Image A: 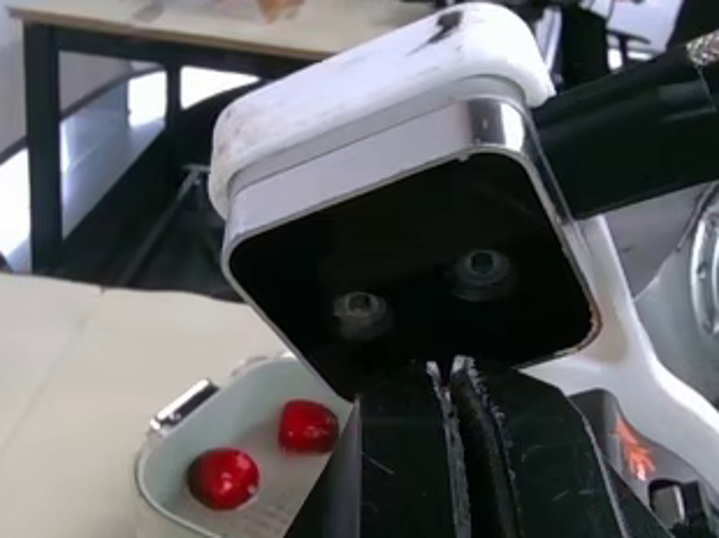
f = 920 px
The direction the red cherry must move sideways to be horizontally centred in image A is right.
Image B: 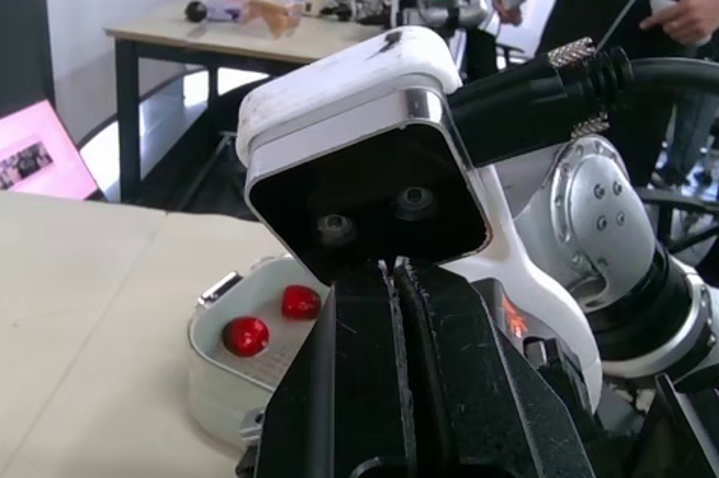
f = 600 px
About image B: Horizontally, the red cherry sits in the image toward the left.
